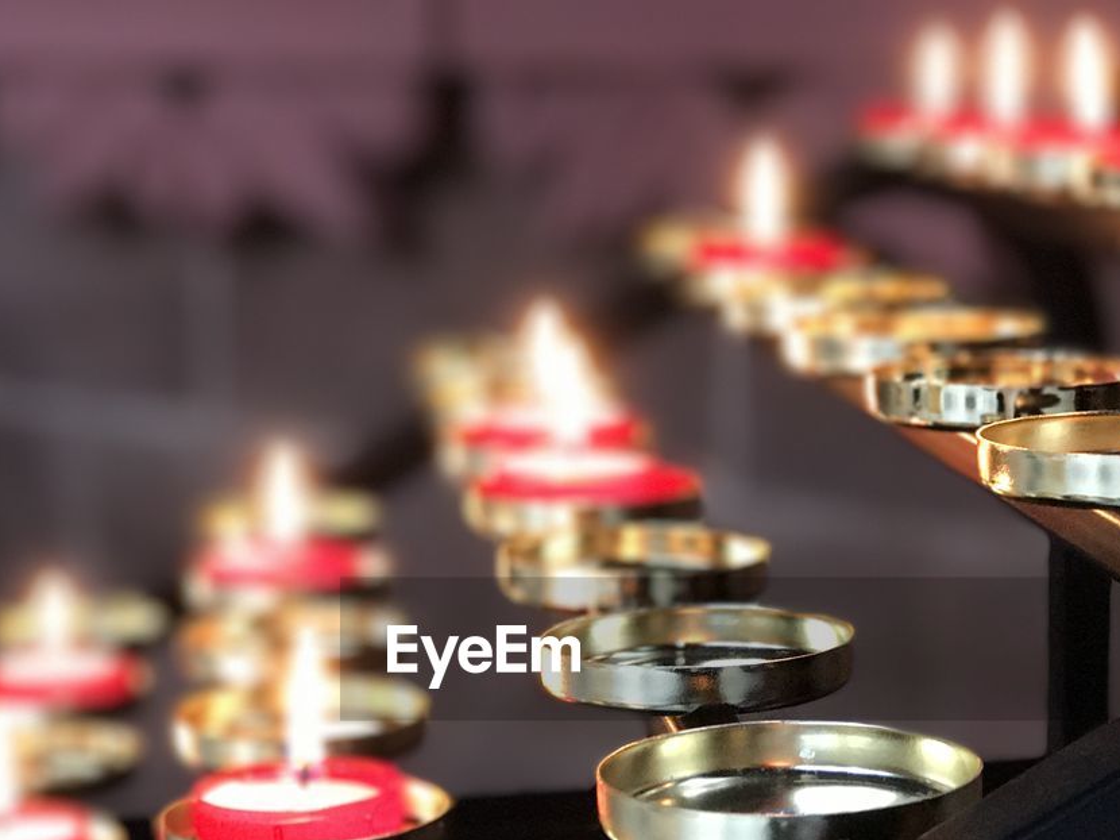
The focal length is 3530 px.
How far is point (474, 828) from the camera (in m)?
0.613
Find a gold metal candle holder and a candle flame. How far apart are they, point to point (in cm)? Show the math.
Gold metal candle holder: pixel (781, 790), depth ≈ 55.8 cm
Candle flame: pixel (306, 702), depth ≈ 63.2 cm
Gap across the image ≈ 8.2 cm
Depth gap = 63.2 - 55.8 = 7.4 cm
Total distance = √(gap across the image² + depth gap²) = √(8.2² + 7.4²) = 11.0 cm
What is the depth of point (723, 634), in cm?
62.9
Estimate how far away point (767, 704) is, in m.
0.568
